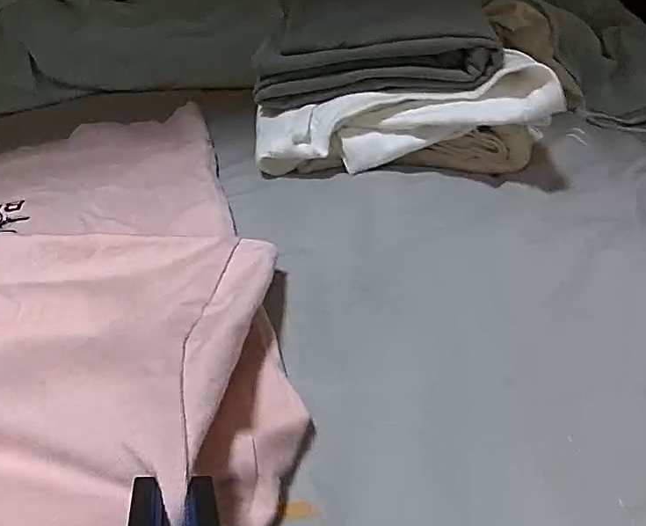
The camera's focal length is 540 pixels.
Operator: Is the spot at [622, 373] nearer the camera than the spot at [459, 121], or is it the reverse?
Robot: The spot at [622, 373], by the look of it.
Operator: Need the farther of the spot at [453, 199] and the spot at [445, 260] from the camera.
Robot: It's the spot at [453, 199].
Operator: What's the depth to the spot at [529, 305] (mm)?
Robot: About 239 millimeters.
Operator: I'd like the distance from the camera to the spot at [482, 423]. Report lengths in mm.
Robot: Close to 183 millimeters.
